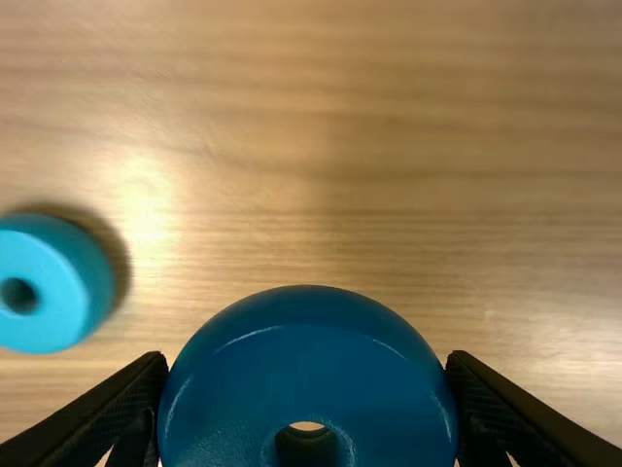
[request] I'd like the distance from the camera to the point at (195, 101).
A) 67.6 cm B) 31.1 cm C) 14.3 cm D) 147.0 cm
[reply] C) 14.3 cm
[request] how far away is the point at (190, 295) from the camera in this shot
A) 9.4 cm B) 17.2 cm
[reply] B) 17.2 cm
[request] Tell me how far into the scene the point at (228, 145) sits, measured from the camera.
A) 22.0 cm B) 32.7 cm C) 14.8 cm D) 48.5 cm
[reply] C) 14.8 cm
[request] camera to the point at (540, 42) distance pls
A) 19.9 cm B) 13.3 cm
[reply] B) 13.3 cm
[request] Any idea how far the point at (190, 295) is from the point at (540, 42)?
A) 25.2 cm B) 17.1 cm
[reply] B) 17.1 cm
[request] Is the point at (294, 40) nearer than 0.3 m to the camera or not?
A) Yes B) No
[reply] A) Yes
